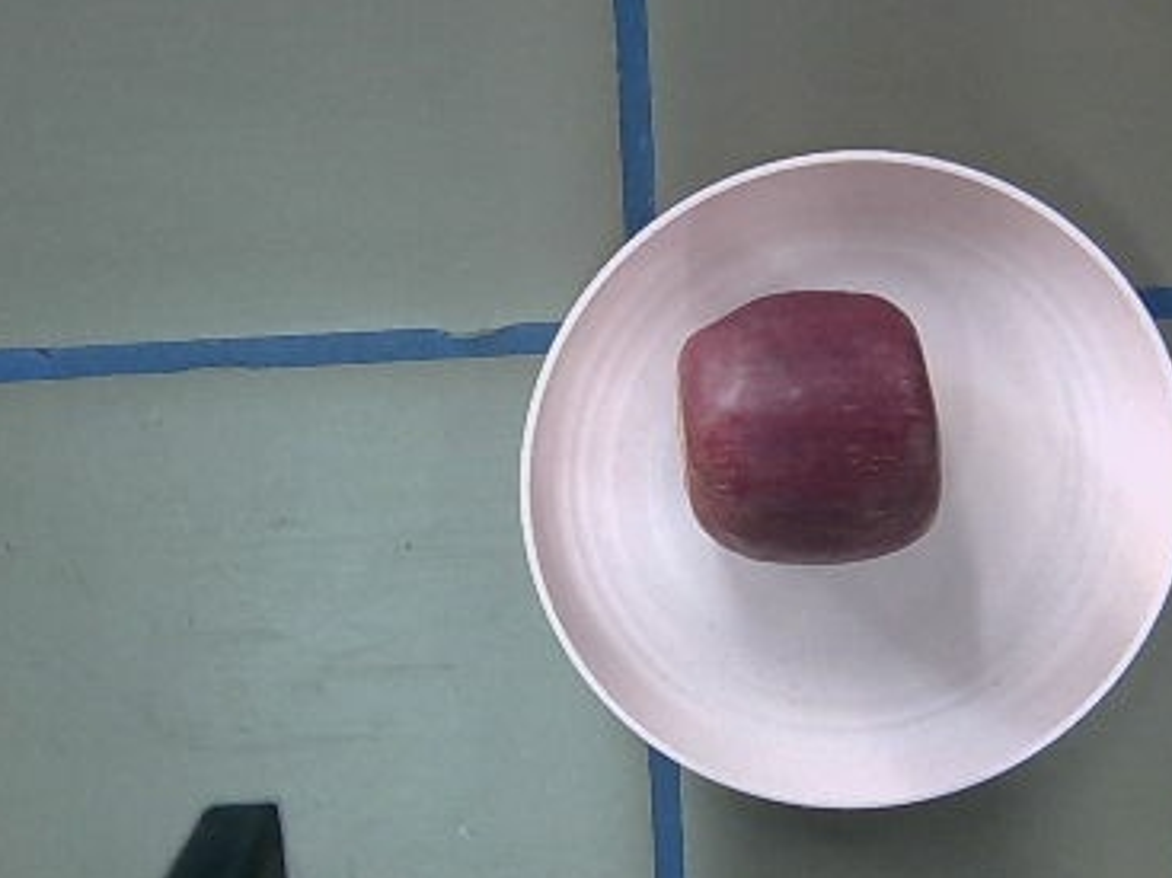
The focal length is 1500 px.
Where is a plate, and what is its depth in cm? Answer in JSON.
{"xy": [905, 675], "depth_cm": 46.9}
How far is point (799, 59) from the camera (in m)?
0.45
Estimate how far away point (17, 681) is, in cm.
48.7
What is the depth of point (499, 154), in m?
0.45
